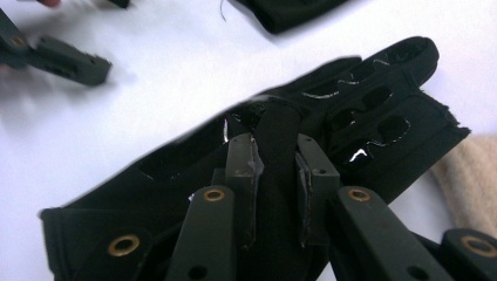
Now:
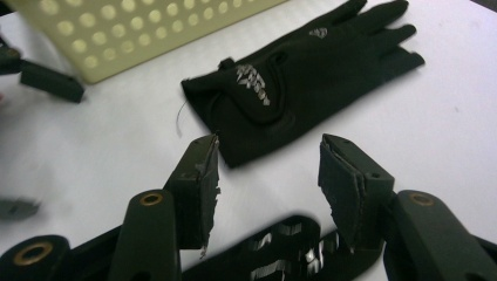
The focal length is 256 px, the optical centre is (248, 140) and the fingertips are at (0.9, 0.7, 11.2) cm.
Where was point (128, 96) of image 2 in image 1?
[171, 1]
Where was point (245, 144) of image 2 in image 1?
[287, 11]
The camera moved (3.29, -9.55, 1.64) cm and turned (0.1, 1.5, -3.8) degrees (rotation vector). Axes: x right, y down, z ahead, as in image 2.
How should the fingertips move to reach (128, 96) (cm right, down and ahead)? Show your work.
In image 1: (171, 1)
Lens distortion: small
Corrected for the turn = (171, 1) rotated by (-0.1, -1.5, 3.8) degrees = (173, -5)
Parallax in y = -5 - 96 = -101 px
Pixels from centre = -5 - 140 = -145 px
Depth = (focal length * move down - pixels from centre * move ahead) / parallax = (256 * (-9.55) - (-145) * 1.64) / (-101) = (-2444.8 - (-237.8)) / (-101) = -2207 / (-101) = 21.9 cm
Right of the camera = (x - centre x) * depth / focal length = (128 - 248) * 21.9 / 256 = -10.3 cm
Down from the camera = (y - centre y) * depth / focal length = (96 - 140) * 21.9 / 256 = -3.8 cm
Offset = (right, down, depth) - fingertips = (-10.3, -3.8, 21.9) - (0.9, 0.7, 11.2) = (-11.2, -4.5, 10.7) cm
Between the fingers? no
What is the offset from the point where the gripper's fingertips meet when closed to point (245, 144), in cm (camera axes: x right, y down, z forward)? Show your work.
In image 1: (287, 11)
Lens distortion: small
Corrected for the turn = (287, 11) rotated by (-0.1, -1.5, 3.8) degrees = (289, 15)
Parallax in y = 15 - 144 = -129 px
Pixels from centre = 15 - 140 = -125 px
Depth = (focal length * move down - pixels from centre * move ahead) / parallax = (256 * (-9.55) - (-125) * 1.64) / (-129) = (-2444.8 - (-205)) / (-129) = -2239.8 / (-129) = 17.4 cm
Right of the camera = (x - centre x) * depth / focal length = (245 - 248) * 17.4 / 256 = -0.2 cm
Down from the camera = (y - centre y) * depth / focal length = (144 - 140) * 17.4 / 256 = 0.3 cm
Offset = (right, down, depth) - fingertips = (-0.2, 0.3, 17.4) - (0.9, 0.7, 11.2) = (-1.1, -0.4, 6.2) cm
Between the fingers? no
